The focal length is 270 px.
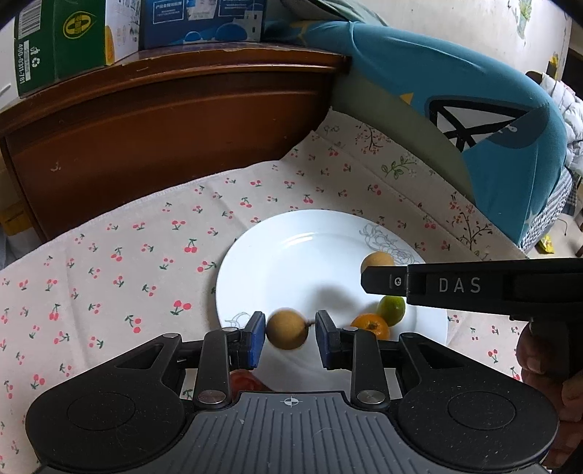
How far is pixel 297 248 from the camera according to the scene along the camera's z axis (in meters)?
0.26

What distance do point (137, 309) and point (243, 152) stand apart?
25.2 cm

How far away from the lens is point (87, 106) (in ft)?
0.65

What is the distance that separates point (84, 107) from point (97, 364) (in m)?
0.25

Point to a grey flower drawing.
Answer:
[238, 319]

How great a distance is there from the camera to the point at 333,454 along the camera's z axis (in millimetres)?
43

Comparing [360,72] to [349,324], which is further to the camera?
[360,72]

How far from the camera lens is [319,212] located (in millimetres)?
291

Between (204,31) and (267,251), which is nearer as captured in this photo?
(267,251)

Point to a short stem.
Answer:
[310, 323]

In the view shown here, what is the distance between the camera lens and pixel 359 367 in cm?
7.5

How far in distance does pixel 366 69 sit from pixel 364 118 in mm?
70

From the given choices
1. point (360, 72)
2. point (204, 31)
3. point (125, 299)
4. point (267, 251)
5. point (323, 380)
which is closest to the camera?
point (323, 380)

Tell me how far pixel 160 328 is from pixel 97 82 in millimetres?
246

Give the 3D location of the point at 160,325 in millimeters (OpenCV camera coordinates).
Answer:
(-104, 58, 192)

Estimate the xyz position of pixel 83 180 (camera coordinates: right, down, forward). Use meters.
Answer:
(-0.254, -0.088, 0.252)

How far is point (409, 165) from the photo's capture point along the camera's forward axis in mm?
280

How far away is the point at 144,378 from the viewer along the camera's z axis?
62 mm

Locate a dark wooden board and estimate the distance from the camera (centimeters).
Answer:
(164, 127), 27.1 centimeters

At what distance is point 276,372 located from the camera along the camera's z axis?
170 mm
